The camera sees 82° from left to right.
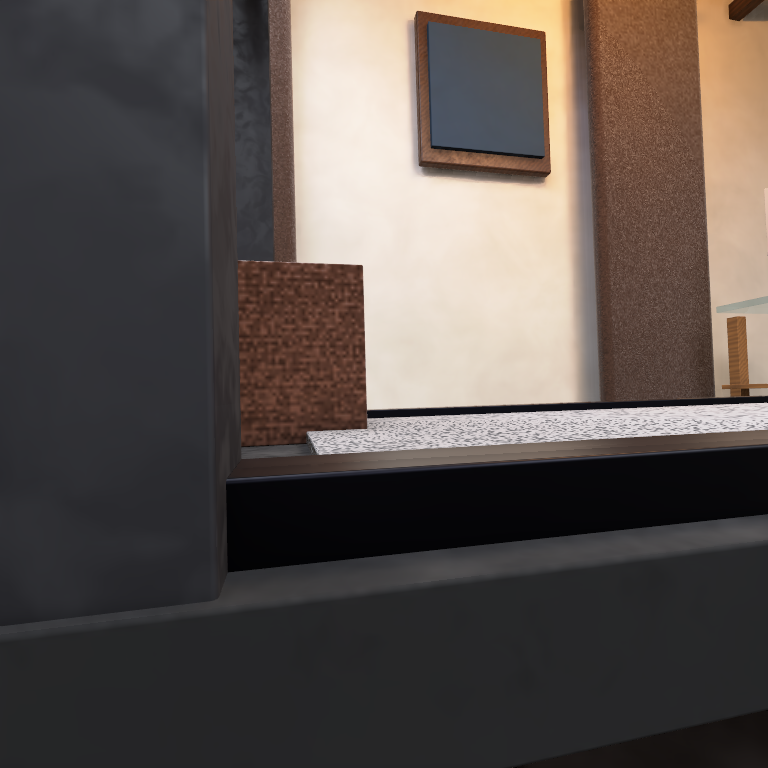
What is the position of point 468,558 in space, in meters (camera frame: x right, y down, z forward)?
(0.028, 0.059, 0.148)

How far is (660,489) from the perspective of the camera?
0.178 metres

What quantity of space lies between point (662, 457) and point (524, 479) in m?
0.062

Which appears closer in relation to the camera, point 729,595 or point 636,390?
point 729,595

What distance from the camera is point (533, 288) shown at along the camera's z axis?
2.279 metres

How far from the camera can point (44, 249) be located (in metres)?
0.116

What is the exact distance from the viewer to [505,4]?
2.296 meters

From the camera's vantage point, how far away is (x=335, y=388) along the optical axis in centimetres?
53.6

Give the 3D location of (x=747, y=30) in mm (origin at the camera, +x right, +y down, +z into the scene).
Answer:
(2182, -2122, 2635)

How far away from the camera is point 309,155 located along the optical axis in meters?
2.054

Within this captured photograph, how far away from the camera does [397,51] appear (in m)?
2.162

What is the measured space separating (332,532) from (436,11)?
283.7 centimetres

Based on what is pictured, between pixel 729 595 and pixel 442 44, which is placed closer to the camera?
pixel 729 595

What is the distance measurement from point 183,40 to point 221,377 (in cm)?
9.7

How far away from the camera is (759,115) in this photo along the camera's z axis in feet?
8.642

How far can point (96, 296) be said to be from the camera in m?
0.118

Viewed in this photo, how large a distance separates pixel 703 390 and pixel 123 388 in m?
2.691

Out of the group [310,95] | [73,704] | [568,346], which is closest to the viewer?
[73,704]

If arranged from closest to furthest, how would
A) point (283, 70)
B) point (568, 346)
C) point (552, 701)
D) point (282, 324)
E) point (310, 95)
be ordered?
point (552, 701) < point (282, 324) < point (283, 70) < point (310, 95) < point (568, 346)

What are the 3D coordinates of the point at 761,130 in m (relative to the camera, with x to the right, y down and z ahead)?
(2.265, -1.521, 2.634)

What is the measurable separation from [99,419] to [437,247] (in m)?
2.194

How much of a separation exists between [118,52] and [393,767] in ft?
0.708
